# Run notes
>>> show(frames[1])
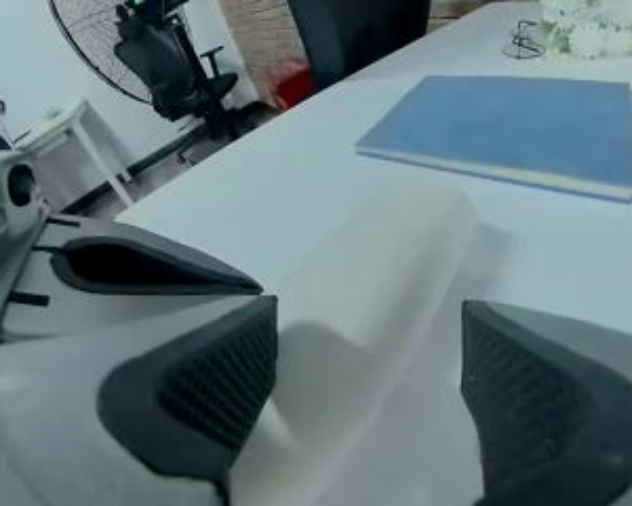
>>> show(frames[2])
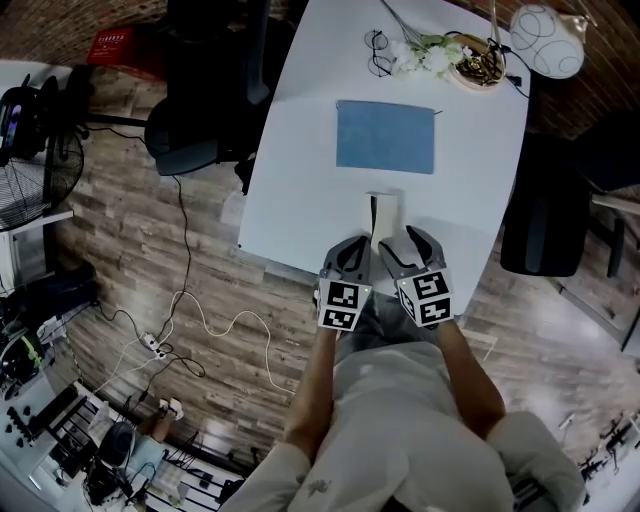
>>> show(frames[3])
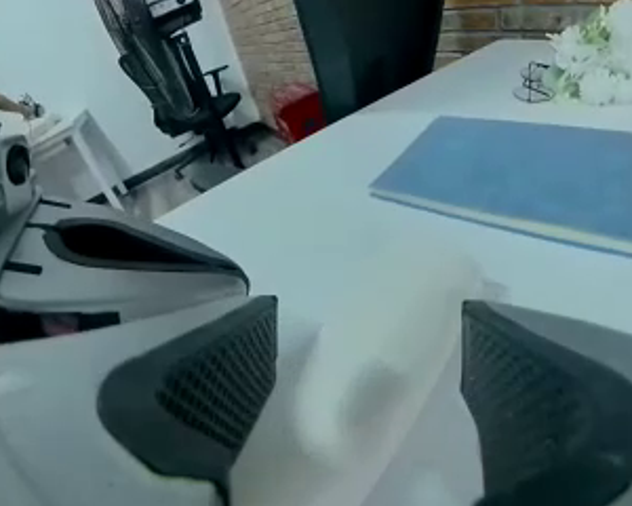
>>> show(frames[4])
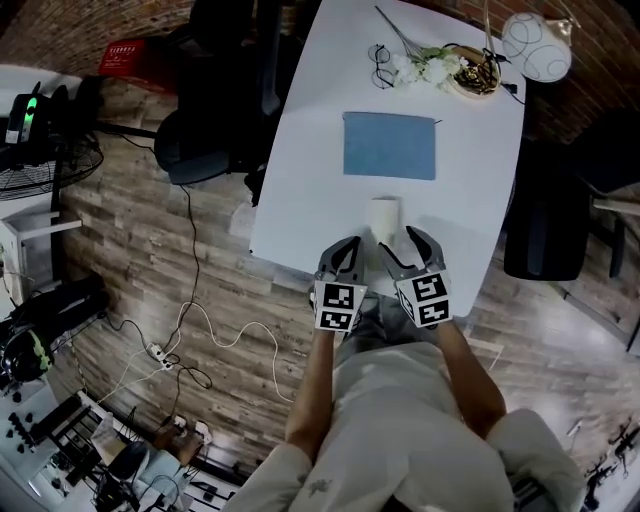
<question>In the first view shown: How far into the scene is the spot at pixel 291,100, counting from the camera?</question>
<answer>1.386m from the camera.</answer>
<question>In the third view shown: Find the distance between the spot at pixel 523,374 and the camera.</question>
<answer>0.069m.</answer>
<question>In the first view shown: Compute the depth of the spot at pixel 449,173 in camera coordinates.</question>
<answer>Maybe 0.211m.</answer>
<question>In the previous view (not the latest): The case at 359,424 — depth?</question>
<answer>I'd estimate 0.158m.</answer>
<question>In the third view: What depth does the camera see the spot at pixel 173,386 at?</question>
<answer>About 0.063m from the camera.</answer>
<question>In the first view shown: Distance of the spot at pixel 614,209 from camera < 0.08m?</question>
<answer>No</answer>
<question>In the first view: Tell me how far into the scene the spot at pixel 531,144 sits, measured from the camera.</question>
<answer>It's 0.181m away.</answer>
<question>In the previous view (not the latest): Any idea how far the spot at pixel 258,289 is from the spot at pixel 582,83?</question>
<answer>approx 0.394m</answer>
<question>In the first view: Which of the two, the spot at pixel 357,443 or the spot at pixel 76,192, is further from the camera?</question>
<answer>The spot at pixel 76,192 is further.</answer>
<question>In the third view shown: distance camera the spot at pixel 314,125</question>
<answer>It's roughly 1.457m from the lens.</answer>
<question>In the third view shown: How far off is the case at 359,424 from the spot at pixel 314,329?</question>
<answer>It's about 0.064m.</answer>
